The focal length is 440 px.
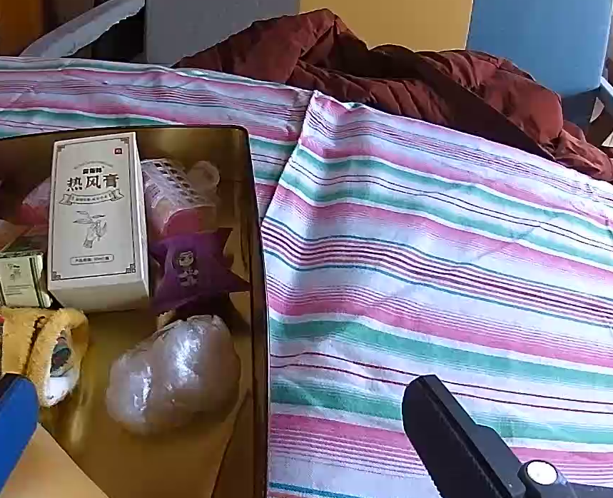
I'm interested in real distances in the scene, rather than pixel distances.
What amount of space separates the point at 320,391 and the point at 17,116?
436 millimetres

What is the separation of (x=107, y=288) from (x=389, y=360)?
16.0cm

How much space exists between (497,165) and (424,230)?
169 mm

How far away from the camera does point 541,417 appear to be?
23.3 cm

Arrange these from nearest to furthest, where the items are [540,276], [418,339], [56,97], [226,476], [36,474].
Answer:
1. [36,474]
2. [226,476]
3. [418,339]
4. [540,276]
5. [56,97]

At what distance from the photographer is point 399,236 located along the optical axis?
321 mm

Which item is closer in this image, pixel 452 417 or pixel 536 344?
pixel 452 417

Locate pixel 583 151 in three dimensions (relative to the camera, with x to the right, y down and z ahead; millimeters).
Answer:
(417, -138, 545)

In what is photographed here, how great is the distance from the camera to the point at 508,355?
0.264 metres

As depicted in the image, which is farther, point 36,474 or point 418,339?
point 418,339

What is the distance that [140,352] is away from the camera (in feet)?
0.623

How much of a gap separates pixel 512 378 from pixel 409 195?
6.84 inches

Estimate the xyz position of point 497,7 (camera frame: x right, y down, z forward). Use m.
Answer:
(0.448, -0.519, 0.802)

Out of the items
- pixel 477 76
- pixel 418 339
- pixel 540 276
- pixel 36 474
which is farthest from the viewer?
pixel 477 76

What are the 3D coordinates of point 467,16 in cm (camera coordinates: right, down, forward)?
(37.8, -49.9, 82.5)

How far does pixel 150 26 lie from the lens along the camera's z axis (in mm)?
932

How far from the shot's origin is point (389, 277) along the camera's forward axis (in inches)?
11.47

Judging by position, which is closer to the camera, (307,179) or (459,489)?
(459,489)

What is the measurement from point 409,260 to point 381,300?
4.7 cm

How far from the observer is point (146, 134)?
29.9 centimetres

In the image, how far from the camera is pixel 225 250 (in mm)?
251

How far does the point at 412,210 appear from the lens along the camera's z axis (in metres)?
0.346

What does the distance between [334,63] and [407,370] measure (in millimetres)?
487
